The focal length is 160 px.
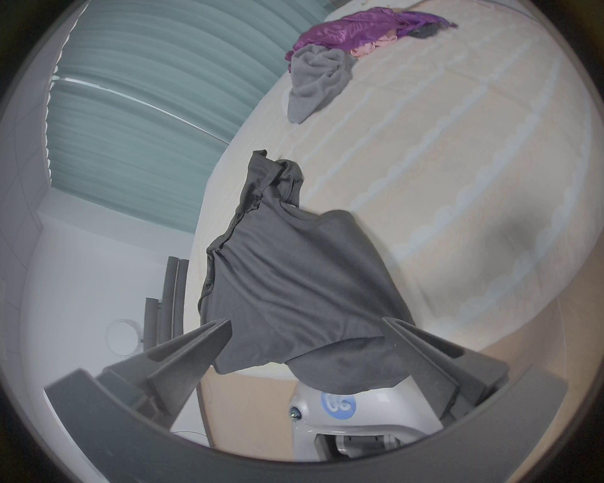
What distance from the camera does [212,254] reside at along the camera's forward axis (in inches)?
19.92

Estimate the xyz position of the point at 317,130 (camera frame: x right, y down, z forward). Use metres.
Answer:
(0.032, -0.221, 0.282)

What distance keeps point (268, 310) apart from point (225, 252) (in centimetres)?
28.1

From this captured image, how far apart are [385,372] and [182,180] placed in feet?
7.270

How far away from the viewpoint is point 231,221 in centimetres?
44.6

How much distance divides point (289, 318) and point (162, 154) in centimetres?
202.2

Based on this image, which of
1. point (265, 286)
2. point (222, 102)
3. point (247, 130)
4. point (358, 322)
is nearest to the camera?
point (358, 322)

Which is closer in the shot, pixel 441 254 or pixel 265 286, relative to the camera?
pixel 441 254

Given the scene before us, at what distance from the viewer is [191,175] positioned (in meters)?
1.550

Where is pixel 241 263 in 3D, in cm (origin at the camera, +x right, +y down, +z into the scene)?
(-13.2, 4.8, 34.4)

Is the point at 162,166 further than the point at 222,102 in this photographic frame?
Yes

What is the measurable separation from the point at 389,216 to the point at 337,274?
3.28 inches

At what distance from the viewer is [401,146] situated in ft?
0.518

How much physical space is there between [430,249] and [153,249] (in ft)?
9.211

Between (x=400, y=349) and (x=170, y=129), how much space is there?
1.967m

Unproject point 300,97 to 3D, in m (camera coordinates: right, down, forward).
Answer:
(-0.002, -0.331, 0.297)

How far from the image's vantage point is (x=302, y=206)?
256 millimetres

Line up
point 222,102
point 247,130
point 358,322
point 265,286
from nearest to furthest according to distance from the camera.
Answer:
point 358,322 → point 265,286 → point 247,130 → point 222,102

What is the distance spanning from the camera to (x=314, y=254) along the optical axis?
0.205 metres

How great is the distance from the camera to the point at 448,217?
0.113 metres

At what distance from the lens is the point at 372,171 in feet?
0.593

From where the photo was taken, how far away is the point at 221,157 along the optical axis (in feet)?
3.911

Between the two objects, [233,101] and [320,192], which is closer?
[320,192]
